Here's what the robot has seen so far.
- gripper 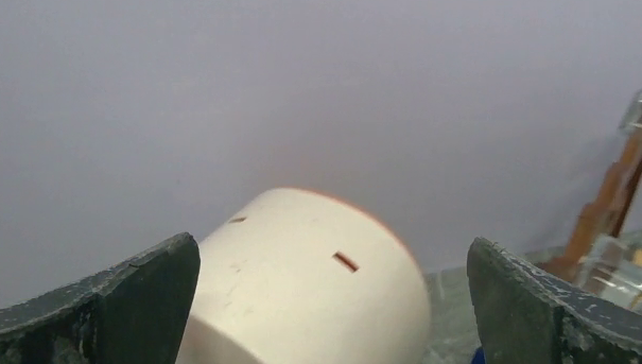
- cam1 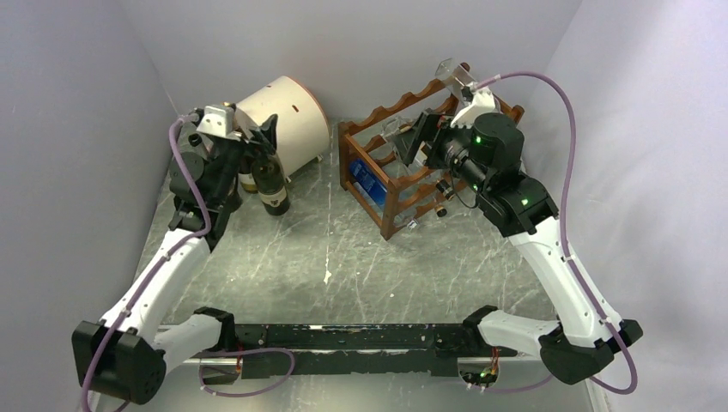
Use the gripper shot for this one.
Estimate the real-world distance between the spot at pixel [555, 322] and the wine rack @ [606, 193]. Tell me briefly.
42.3 cm or so.
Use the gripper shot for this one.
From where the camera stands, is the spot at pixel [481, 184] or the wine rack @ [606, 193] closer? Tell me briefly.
The wine rack @ [606, 193].
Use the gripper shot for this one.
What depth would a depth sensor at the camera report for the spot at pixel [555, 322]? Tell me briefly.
Roughly 8.2 cm.
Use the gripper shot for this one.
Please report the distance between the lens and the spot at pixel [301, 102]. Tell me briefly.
Approximately 53.4 cm.
